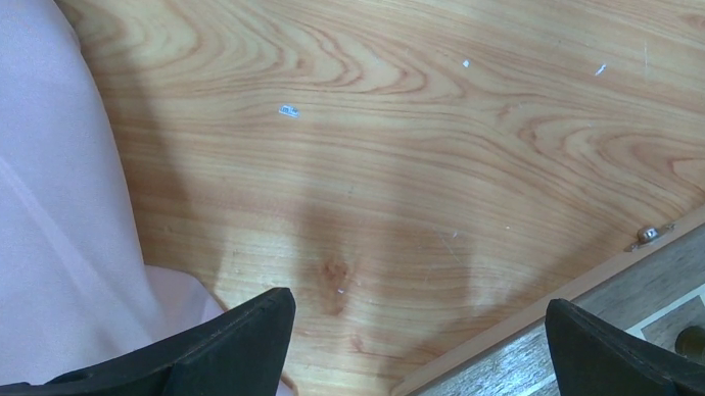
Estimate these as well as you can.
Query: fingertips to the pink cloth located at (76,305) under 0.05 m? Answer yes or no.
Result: No
